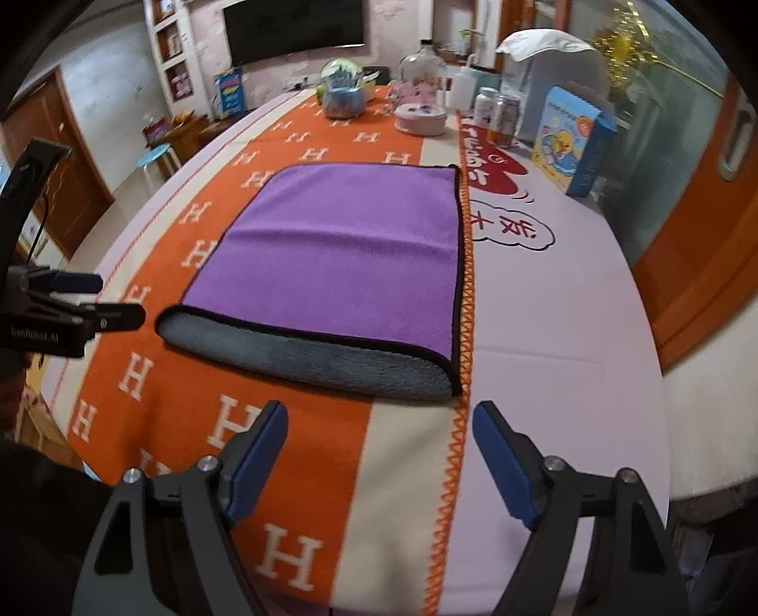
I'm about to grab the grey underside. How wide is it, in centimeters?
3.4
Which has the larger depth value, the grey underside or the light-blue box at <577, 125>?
light-blue box
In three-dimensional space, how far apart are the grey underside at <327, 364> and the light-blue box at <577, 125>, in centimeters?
50.2
